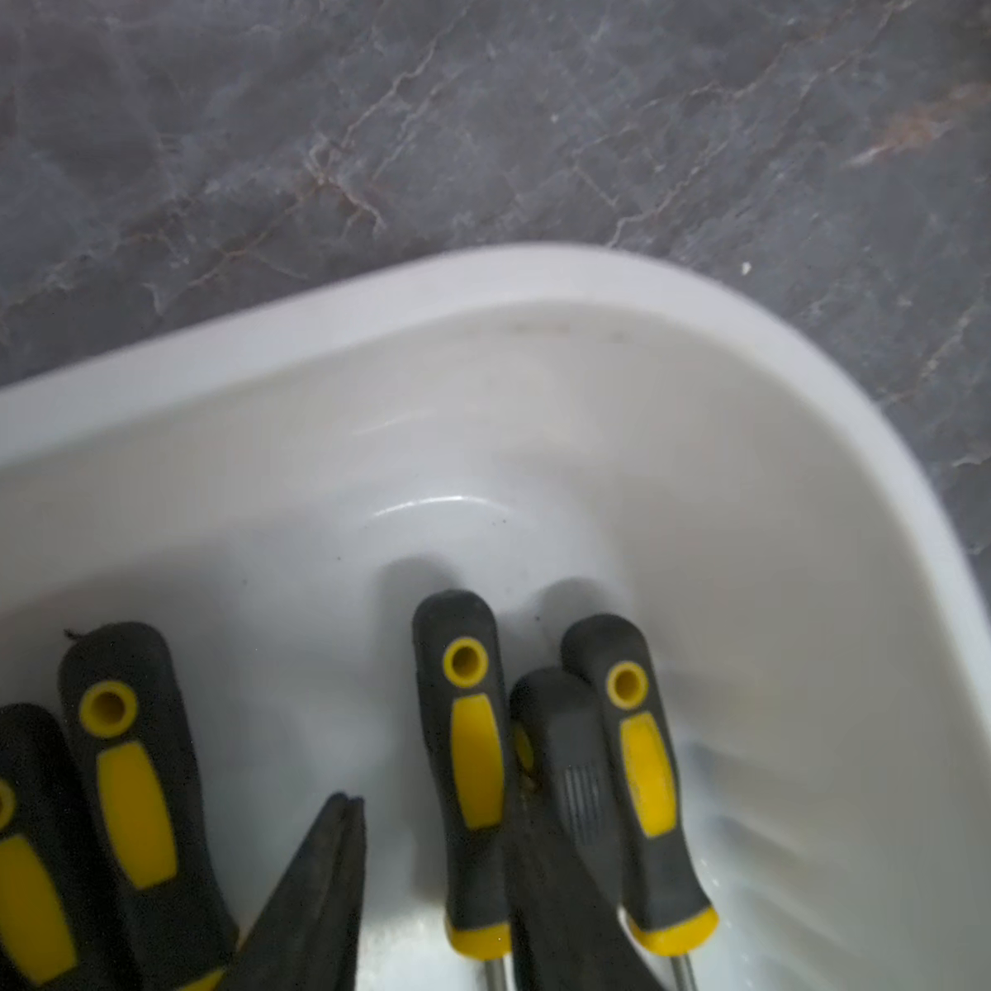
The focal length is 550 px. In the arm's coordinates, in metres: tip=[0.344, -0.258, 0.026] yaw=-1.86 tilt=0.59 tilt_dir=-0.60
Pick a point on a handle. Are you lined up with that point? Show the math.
Handle: at (126, 724)
Where the gripper would land: (425, 798)
Gap right in the image ≈ -0.051 m
Gap up in the image ≈ 0.016 m
Image right, in the arm's axes = (cos(yaw), sin(yaw)) = (cos(-1.86), sin(-1.86)) = (-0.285, -0.958)
Image up, in the arm's axes = (-sin(yaw), cos(yaw)) = (0.958, -0.285)
Move = gap right · image right + gap up · image up = -0.051 · (-0.285, -0.958) + 0.016 · (0.958, -0.285) = (0.030, 0.044) m
Target = tip + move = (0.344, -0.258) + (0.030, 0.044) = (0.374, -0.214) m
Length of the move = √(0.030² + 0.044²) = 0.053 m
Lined up (within 0.02 m)? 0.053 ≥ 0.02, so no
